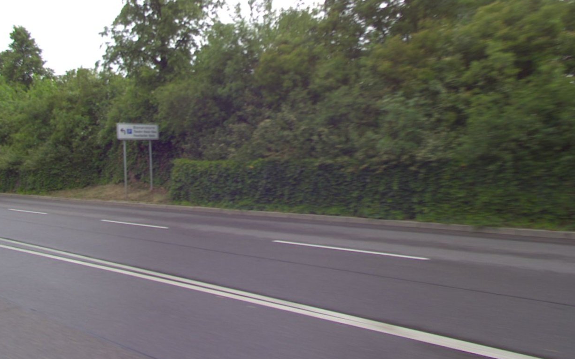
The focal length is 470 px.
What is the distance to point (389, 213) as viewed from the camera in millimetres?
11658

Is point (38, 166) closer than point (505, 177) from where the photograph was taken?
No

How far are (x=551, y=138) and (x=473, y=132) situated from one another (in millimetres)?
1736

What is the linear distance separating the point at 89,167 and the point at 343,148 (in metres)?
14.7

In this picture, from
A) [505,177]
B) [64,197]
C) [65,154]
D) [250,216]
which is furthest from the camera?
[65,154]

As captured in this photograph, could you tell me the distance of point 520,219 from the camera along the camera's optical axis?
10356 mm

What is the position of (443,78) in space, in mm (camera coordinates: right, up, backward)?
(3935, 2531, -12589)

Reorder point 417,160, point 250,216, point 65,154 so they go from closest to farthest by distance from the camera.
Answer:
point 417,160 → point 250,216 → point 65,154

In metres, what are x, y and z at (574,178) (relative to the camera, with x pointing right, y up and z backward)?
(5.51, 0.04, -10.02)

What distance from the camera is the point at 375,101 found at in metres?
13.3

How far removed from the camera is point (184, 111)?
17.0 metres

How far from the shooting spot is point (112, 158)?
21543 millimetres

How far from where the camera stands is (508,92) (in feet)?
38.0

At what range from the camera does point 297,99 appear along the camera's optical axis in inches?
567

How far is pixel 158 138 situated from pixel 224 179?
17.9 ft

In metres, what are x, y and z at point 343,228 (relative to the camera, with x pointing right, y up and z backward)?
(1.25, -1.11, -11.32)

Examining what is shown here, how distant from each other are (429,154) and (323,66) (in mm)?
5154

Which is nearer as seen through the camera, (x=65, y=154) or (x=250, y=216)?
(x=250, y=216)

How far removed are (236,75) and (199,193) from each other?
14.1ft

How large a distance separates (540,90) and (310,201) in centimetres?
583

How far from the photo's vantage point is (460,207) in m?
11.0

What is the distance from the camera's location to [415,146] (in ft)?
39.2

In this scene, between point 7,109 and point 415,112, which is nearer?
point 415,112
